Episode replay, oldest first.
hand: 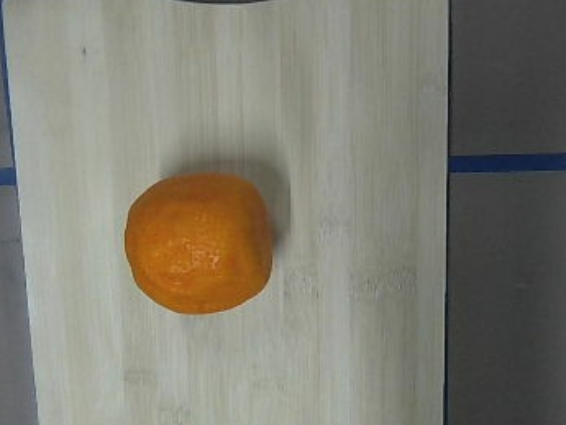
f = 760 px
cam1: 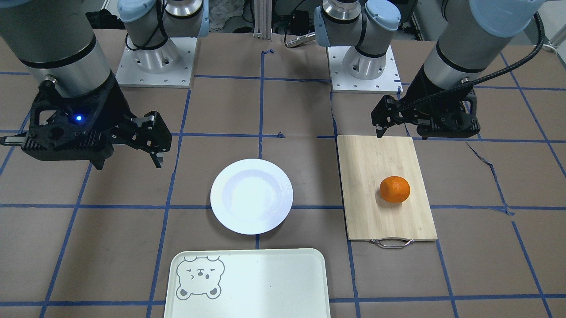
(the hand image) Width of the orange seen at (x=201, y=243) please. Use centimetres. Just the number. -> 7.3
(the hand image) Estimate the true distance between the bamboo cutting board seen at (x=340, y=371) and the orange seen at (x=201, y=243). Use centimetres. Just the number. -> 13.2
